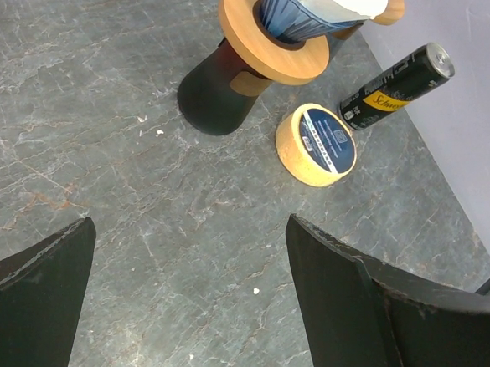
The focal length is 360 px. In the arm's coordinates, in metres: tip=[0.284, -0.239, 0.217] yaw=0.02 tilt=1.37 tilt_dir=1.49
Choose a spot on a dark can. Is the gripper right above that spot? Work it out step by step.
Dark can: at (425, 69)
Where the gripper would land: (94, 298)
Error right in the image ≈ 0.345 m
Error up in the image ≈ 0.273 m
Image right, in the arm's axes = (cos(yaw), sin(yaw)) = (cos(0.02), sin(0.02)) = (1.000, 0.020)
Image up, in the arm's axes = (-sin(yaw), cos(yaw)) = (-0.020, 1.000)
Move = error right × image right + error up × image up = 0.345 × (1.000, 0.020) + 0.273 × (-0.020, 1.000) = (0.340, 0.280) m
Goal = tip + move = (0.284, -0.239) + (0.340, 0.280) = (0.624, 0.041) m
Distance to move = √(0.340² + 0.280²) = 0.440 m
Lined up (within 0.02 m)? 0.440 ≥ 0.02, so no
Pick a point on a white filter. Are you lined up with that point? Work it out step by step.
White filter: at (341, 0)
Where the gripper would land: (94, 298)
Error right in the image ≈ 0.109 m
Error up in the image ≈ 0.179 m
Image right, in the arm's axes = (cos(yaw), sin(yaw)) = (cos(0.02), sin(0.02)) = (1.000, 0.020)
Image up, in the arm's axes = (-sin(yaw), cos(yaw)) = (-0.020, 1.000)
Move = error right × image right + error up × image up = 0.109 × (1.000, 0.020) + 0.179 × (-0.020, 1.000) = (0.105, 0.181) m
Goal = tip + move = (0.284, -0.239) + (0.105, 0.181) = (0.389, -0.058) m
Distance to move = √(0.105² + 0.181²) = 0.209 m
Lined up (within 0.02 m)? 0.209 ≥ 0.02, so no
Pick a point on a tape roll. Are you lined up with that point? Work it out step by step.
Tape roll: at (313, 136)
Where the gripper would land: (94, 298)
Error right in the image ≈ 0.241 m
Error up in the image ≈ 0.206 m
Image right, in the arm's axes = (cos(yaw), sin(yaw)) = (cos(0.02), sin(0.02)) = (1.000, 0.020)
Image up, in the arm's axes = (-sin(yaw), cos(yaw)) = (-0.020, 1.000)
Move = error right × image right + error up × image up = 0.241 × (1.000, 0.020) + 0.206 × (-0.020, 1.000) = (0.237, 0.211) m
Goal = tip + move = (0.284, -0.239) + (0.237, 0.211) = (0.521, -0.028) m
Distance to move = √(0.237² + 0.211²) = 0.317 m
Lined up (within 0.02 m)? 0.317 ≥ 0.02, so no
